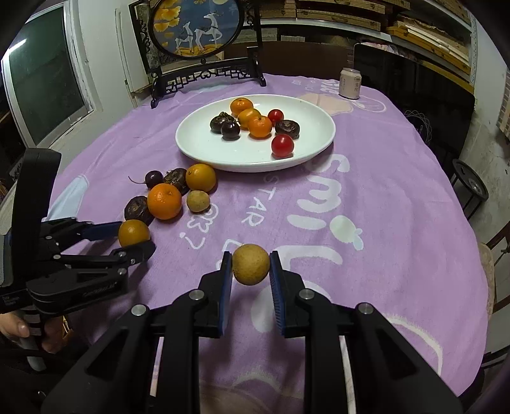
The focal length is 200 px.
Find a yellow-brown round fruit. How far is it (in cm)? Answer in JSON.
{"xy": [250, 264], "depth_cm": 10.5}
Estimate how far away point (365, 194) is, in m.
0.21
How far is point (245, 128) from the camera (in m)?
0.33
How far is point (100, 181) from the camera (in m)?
0.28
